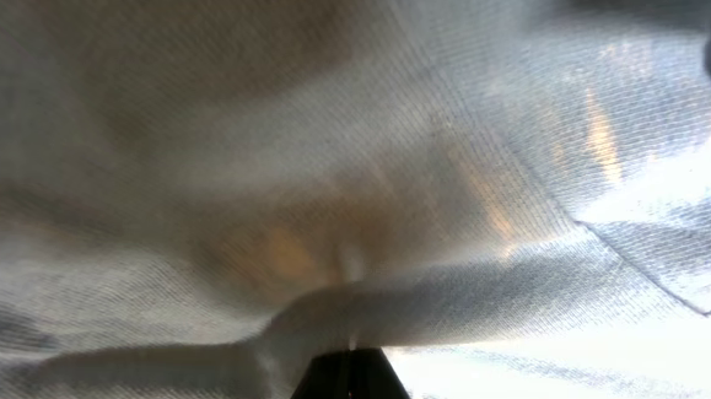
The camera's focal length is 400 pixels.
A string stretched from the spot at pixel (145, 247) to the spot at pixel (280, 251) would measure 0.027m.
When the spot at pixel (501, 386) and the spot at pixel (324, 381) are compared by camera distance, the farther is the spot at pixel (501, 386).
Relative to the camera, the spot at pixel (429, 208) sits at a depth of 0.082m.
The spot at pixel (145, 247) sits 0.080m from the camera.
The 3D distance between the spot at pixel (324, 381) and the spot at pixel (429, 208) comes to 0.038m.
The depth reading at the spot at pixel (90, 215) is 0.074m.
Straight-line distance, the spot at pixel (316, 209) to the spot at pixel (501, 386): 0.082m.
